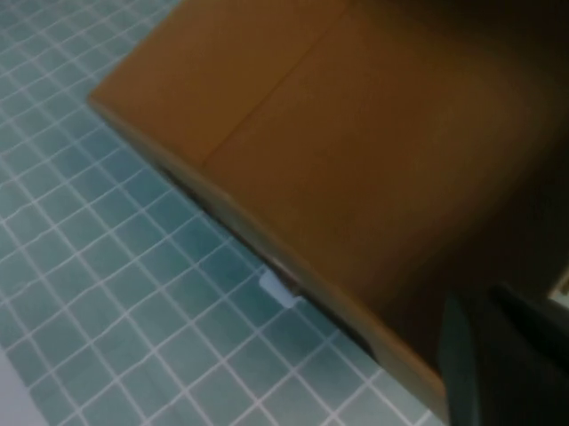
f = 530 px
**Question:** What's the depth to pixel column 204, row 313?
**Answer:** About 49.9 centimetres

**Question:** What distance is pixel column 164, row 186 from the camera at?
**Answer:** About 59.3 centimetres

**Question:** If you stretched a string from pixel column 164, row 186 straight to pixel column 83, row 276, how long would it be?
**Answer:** About 12.9 centimetres

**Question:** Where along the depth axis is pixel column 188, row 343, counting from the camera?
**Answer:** About 48.3 centimetres

